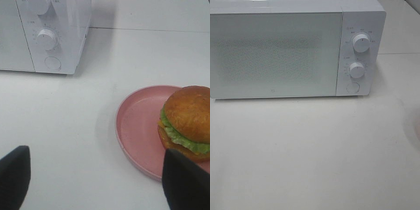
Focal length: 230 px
<question>After a 0.099m push forward along its pointing axis, is the end effector still shy of the burger at (197,122)?
(A) No
(B) Yes</question>
<answer>(B)</answer>
<question>How far do the arm's fingertips sit from the round pink plate at (138,126)?
(A) 0.679m
(B) 3.083m
(C) 0.319m
(D) 1.447m</question>
<answer>(C)</answer>
<question>By how much, and which way, is the burger at (197,122) off to the side of the gripper?
(A) 0.131m left
(B) 0.131m right</question>
<answer>(B)</answer>
